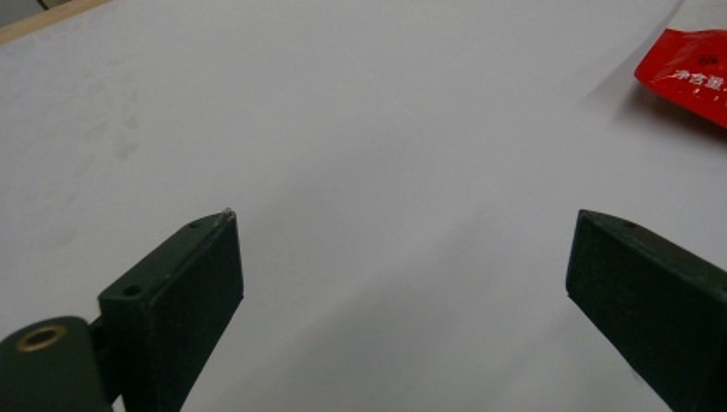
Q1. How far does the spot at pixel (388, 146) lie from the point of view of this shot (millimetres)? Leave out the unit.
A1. 184

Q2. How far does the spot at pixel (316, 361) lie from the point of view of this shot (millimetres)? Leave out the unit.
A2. 132

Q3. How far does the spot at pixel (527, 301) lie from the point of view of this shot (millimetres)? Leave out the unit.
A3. 135

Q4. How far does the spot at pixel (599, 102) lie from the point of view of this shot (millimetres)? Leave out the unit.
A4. 185

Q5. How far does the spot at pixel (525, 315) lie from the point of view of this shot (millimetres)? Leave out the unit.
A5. 133

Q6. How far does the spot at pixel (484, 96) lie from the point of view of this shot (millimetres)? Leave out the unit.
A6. 196

